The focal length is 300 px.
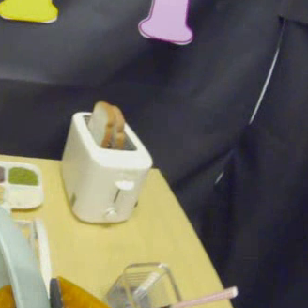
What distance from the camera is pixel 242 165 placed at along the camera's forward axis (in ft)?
3.54

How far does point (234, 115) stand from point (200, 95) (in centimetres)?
17.3

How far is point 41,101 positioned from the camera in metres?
0.76

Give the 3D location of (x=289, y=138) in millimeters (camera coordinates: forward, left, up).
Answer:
(892, -445, 57)

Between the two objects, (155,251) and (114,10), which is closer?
(155,251)

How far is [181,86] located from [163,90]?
6.2 centimetres

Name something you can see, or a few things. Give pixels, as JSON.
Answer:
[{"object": "spoon", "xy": [200, 300]}, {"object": "clear basket", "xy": [142, 294]}]

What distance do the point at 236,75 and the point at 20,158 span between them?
0.75 m

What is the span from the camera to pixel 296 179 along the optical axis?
0.85 metres

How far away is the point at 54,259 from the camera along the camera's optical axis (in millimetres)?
477

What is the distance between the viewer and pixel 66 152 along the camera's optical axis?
0.69 m

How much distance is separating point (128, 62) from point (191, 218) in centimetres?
78.4

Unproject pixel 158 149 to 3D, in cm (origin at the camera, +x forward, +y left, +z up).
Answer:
(101.1, -1.5, 1.6)

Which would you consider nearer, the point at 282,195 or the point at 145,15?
the point at 145,15

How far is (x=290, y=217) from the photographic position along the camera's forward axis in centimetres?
84.4

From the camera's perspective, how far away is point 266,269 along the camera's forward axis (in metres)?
0.87

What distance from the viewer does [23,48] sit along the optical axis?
66.6 centimetres

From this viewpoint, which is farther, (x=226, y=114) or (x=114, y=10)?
(x=226, y=114)
